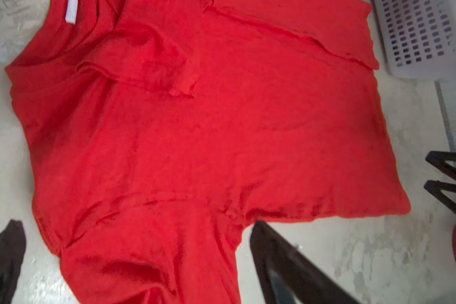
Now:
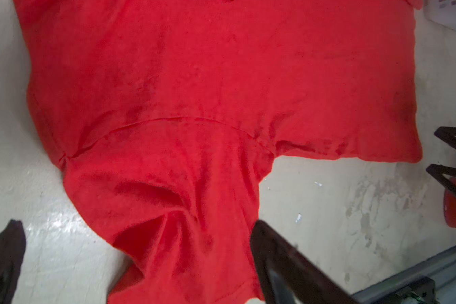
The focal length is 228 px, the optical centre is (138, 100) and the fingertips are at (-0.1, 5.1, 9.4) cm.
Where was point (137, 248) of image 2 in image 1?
out of view
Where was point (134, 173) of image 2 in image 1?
[119, 253]
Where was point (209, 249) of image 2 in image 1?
out of view
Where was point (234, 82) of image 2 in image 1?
[202, 163]
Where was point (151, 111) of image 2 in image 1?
[130, 199]
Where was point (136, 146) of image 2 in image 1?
[119, 230]
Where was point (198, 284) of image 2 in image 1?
out of view
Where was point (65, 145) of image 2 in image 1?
[60, 238]
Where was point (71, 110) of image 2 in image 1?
[65, 208]
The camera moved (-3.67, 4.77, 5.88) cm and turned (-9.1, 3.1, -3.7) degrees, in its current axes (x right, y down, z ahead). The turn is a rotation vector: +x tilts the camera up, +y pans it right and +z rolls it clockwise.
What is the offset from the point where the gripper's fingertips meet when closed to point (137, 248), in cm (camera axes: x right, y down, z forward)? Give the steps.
Same point in image 1: out of view, so can't triangulate
Depth by eye ≈ 17.5 cm
Right of the camera ≈ 0.0 cm
Down from the camera ≈ 10.6 cm
Offset = (right, down, depth) − fingertips = (0.0, 10.6, 17.5) − (-0.1, 5.1, 9.4) = (0.1, 5.5, 8.1) cm
If I closed now, would that point be between the fingertips? no
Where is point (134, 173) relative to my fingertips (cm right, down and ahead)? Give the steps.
Same point in image 1: (119, 253)
Lens distortion: small
Without the rotation = (119, 253) rotated by (9.1, -3.1, 3.7) degrees = (101, 204)
Shift in x = 101 − 134 = -33 px
Pixels from centre = 101 − 138 = -37 px
Depth = (focal length × move right − pixels from centre × move ahead) / shift = (228 × (-3.67) − (-37) × 5.88) / (-33) = (-836.76 − (-217.56)) / (-33) = -619.2 / (-33) = 18.8 cm
Right of the camera ≈ -0.3 cm
Down from the camera ≈ 5.6 cm
Offset = (right, down, depth) − fingertips = (-0.3, 5.6, 18.8) − (-0.1, 5.1, 9.4) = (-0.2, 0.5, 9.4) cm
If I closed now, would that point be between the fingertips? no
